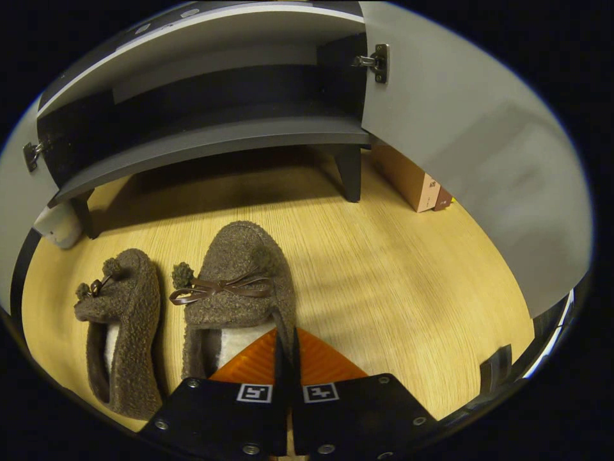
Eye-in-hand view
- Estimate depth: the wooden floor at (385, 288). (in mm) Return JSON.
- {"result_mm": 215}
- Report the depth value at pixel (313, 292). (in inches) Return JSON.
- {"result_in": 8.2}
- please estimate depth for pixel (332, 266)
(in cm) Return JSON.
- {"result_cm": 23.5}
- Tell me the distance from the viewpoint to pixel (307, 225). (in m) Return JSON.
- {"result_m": 0.278}
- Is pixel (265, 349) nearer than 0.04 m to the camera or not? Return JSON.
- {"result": false}
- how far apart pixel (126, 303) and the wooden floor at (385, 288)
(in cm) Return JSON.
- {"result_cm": 27.0}
